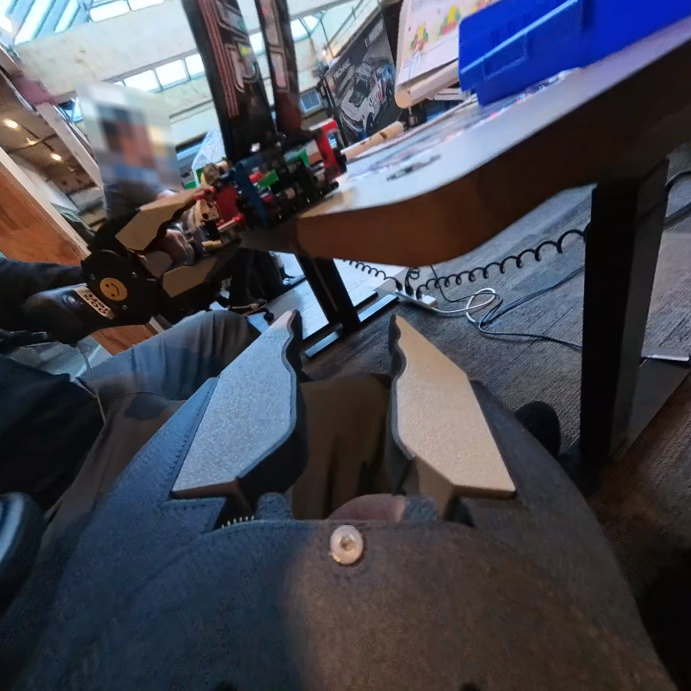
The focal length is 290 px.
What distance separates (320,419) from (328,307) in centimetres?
127.7

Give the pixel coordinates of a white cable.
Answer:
(478,302)

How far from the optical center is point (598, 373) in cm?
47.9

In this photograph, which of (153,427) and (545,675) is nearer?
(545,675)

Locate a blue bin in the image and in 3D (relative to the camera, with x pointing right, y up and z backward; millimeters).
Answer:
(553, 44), at (202, 292, -282)

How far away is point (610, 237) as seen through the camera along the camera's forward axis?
14.11 inches

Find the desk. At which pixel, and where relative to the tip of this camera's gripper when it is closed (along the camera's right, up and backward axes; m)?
(467, 213), offset (0.051, 0.041, 0.033)

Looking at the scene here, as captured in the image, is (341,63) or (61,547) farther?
(341,63)

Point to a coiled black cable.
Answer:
[486,269]

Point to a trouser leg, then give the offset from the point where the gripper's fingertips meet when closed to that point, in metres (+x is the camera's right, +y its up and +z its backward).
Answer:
(168, 359), offset (-0.288, -0.037, -0.320)

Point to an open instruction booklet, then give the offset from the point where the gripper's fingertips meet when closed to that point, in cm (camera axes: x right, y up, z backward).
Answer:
[426, 41], offset (18.2, 66.5, -49.5)

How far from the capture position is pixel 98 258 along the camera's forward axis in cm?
29.2

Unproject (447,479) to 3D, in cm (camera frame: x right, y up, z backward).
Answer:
(2.2, -3.0, -6.4)

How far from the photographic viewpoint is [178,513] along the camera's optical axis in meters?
0.06

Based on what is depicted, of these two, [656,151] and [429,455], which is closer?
[429,455]

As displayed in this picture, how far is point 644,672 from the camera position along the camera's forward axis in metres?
0.04

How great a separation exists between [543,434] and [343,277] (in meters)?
1.62

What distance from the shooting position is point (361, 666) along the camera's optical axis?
0.124 feet

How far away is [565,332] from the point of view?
0.91m

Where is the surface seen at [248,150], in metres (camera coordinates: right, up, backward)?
(-0.072, 0.144, -0.214)

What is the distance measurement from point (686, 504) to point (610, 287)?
44.7 centimetres

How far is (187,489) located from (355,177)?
340mm

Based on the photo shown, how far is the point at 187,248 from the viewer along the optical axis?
35.4cm
